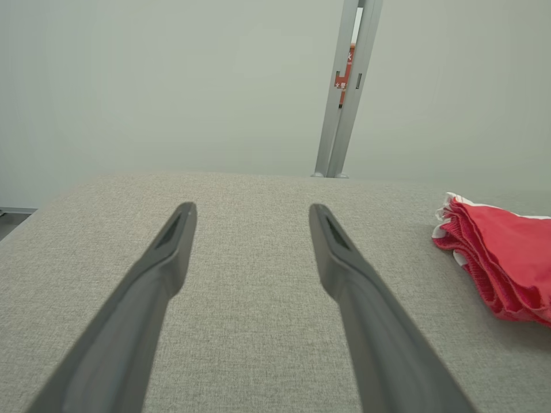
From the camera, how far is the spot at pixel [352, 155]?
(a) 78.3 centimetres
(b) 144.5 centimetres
a
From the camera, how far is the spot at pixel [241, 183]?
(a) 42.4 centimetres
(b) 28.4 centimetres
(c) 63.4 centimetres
a
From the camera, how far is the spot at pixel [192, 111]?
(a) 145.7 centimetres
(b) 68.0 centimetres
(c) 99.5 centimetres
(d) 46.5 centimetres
b
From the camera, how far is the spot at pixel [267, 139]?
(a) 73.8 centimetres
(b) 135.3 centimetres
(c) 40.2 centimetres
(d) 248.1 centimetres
a
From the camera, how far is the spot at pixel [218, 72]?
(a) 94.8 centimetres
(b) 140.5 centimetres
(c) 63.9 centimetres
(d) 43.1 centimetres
c
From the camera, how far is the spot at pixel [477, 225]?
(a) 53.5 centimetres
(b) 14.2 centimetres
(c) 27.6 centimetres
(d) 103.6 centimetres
c
